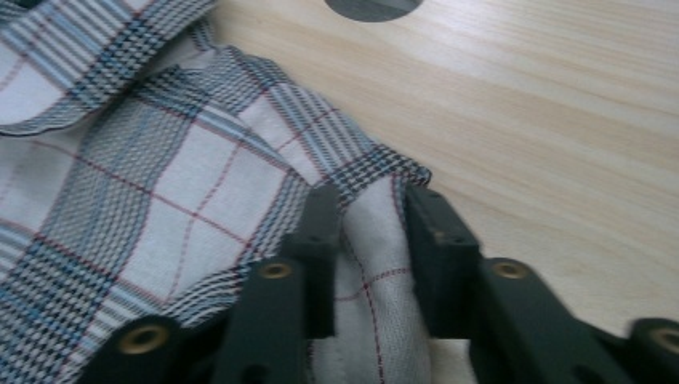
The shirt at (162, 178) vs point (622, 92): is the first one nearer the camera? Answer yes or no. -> yes
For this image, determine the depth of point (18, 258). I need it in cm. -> approx. 9.5cm
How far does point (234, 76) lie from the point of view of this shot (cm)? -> approx. 12.0cm
